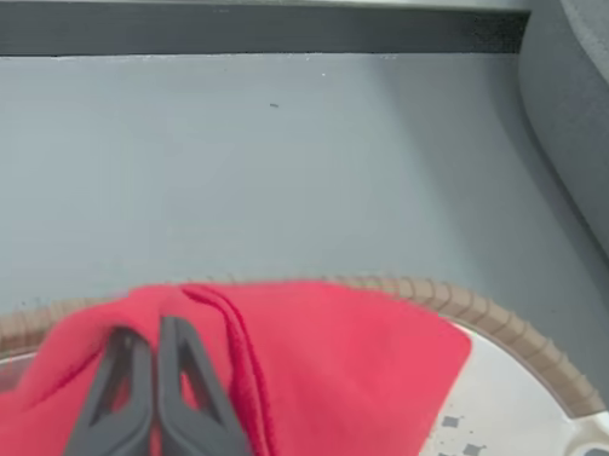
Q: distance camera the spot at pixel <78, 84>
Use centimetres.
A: 35.3 centimetres
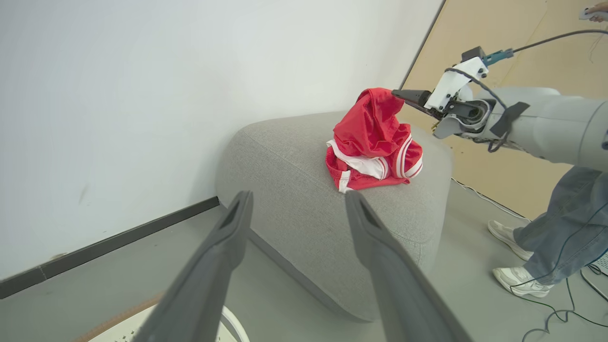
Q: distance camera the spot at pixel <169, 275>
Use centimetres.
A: 52.5 centimetres
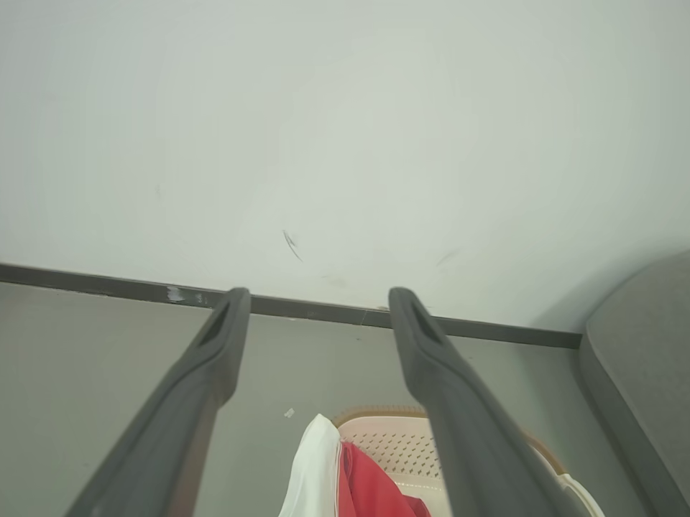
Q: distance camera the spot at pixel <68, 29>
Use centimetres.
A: 33.2 centimetres
